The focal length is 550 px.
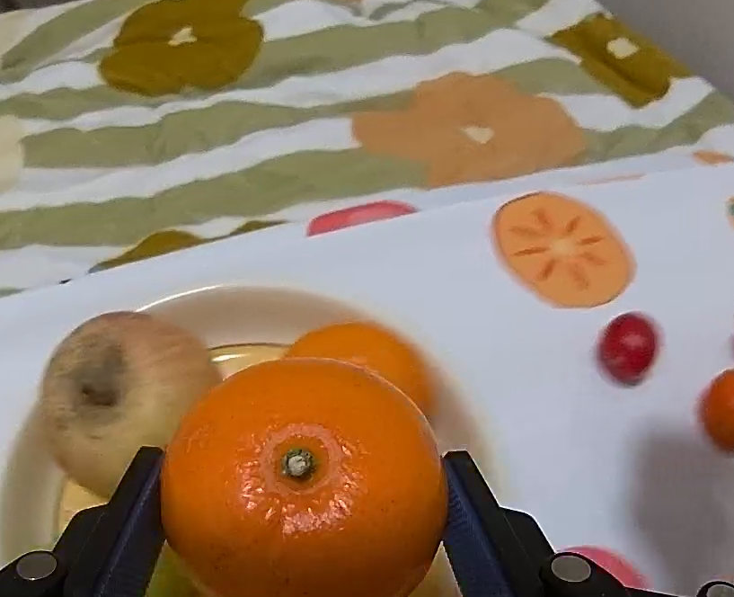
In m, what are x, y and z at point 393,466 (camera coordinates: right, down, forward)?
(0.005, 0.029, 0.093)

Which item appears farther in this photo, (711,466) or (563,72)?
(563,72)

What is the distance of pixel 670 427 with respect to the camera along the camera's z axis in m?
0.23

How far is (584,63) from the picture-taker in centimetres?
75.2

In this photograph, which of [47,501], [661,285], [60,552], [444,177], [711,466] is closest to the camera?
[60,552]

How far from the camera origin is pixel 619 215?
1.044 ft

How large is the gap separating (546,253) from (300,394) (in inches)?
9.09

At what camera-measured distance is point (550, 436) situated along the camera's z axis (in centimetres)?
23.1

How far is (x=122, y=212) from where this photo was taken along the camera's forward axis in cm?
57.9

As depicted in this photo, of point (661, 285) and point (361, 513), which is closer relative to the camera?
point (361, 513)

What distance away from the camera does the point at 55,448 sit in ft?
0.54

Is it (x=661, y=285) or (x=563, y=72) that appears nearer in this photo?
(x=661, y=285)

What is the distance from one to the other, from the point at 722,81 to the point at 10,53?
135.4cm

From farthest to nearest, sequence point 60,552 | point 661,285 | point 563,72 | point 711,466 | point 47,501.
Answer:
point 563,72 → point 661,285 → point 711,466 → point 47,501 → point 60,552

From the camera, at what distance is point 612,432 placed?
0.23 m

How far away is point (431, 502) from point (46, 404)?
14.4 centimetres

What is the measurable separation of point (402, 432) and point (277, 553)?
31 millimetres

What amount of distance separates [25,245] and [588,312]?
56.8 cm

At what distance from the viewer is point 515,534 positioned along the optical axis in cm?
8.6

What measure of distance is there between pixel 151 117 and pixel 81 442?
1.985ft

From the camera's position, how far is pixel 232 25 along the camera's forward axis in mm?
719

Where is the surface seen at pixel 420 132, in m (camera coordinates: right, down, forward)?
(0.066, -0.195, 0.631)

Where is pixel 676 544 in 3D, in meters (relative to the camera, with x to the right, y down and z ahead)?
(0.140, 0.105, 0.199)
